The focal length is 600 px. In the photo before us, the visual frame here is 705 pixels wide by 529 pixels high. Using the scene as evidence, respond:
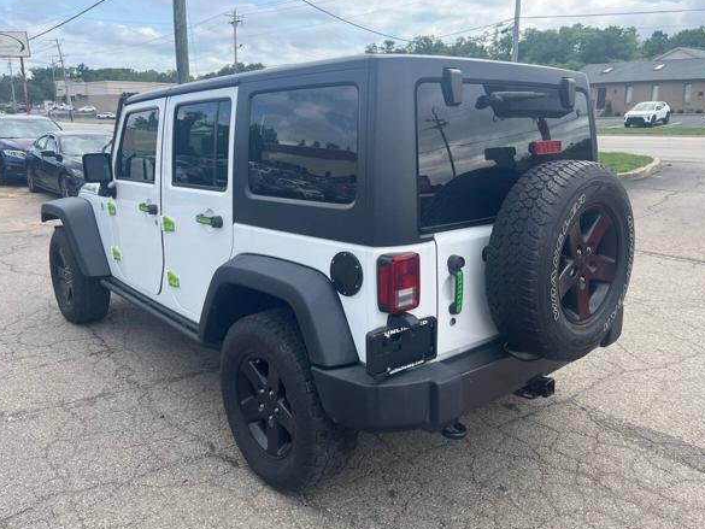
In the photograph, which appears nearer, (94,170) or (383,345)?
(383,345)

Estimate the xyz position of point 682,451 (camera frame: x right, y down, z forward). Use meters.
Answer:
(1.76, 1.00, 3.19)

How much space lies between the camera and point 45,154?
12221 millimetres

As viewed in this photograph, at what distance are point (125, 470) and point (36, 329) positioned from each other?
2619 mm

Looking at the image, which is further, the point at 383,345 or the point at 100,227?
the point at 100,227

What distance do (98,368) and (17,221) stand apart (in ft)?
24.6

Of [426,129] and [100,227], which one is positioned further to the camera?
[100,227]

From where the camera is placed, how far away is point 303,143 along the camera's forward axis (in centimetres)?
263

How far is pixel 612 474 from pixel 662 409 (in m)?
0.87

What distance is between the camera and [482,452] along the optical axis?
3238mm

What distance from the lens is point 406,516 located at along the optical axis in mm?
2732

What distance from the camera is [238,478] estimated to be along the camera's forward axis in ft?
9.90

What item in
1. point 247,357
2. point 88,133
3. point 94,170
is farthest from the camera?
point 88,133

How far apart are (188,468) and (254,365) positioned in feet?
2.29

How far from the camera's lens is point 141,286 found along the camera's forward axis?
13.8ft

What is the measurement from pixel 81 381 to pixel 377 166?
9.61 feet

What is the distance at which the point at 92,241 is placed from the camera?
4.71 m

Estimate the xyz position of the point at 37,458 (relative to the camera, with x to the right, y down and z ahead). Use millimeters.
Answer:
(-1671, 1030, 3187)

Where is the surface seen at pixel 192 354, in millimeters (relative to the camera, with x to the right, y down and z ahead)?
(-1219, 687, 4550)

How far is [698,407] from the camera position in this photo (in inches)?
143

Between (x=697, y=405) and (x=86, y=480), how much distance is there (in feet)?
11.5

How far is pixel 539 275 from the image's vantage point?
236cm

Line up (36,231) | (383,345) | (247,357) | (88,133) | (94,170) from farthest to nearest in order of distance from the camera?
(88,133)
(36,231)
(94,170)
(247,357)
(383,345)
